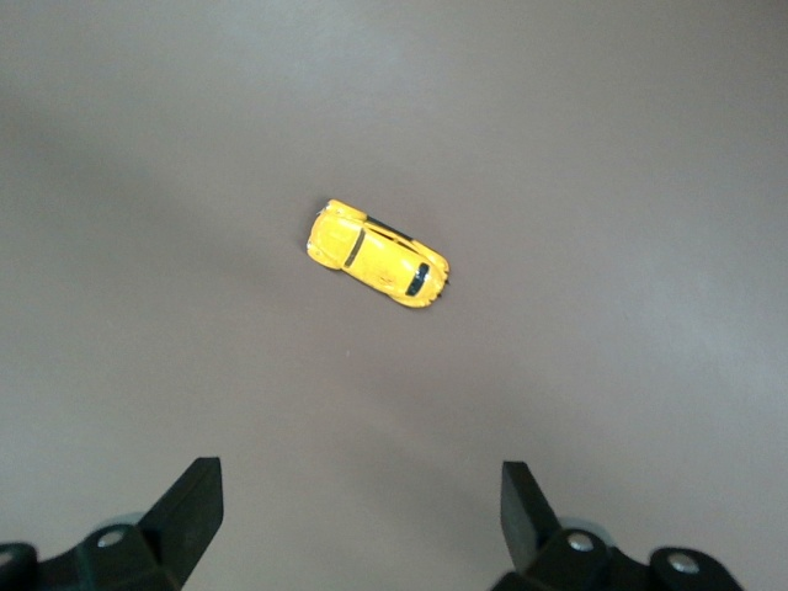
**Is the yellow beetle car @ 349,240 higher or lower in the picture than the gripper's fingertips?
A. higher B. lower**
A

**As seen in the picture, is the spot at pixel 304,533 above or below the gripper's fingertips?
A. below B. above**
A

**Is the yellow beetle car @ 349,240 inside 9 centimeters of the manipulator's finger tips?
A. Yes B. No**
B

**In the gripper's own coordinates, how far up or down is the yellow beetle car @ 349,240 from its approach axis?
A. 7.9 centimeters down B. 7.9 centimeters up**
B

